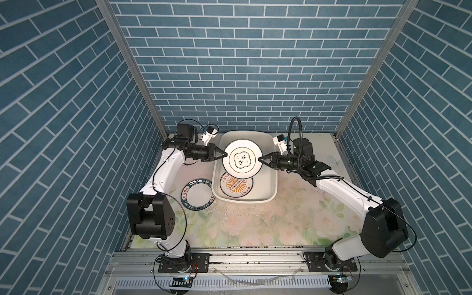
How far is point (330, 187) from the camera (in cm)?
56.0
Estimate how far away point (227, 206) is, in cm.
91.2
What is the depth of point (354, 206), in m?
0.498
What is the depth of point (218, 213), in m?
0.890
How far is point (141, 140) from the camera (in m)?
0.981
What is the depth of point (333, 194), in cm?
56.0
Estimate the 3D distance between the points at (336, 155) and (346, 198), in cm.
69.2
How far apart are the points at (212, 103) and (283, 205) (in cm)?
70.4
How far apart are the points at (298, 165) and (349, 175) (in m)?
0.587
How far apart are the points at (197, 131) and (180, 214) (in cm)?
43.6
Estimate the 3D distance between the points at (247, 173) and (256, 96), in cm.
49.3
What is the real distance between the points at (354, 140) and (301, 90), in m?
0.452
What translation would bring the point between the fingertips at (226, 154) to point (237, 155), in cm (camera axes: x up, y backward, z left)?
-0.5, -0.2, -4.8
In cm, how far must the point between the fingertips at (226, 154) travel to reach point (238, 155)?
5.0
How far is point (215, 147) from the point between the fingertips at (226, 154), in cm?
6.6
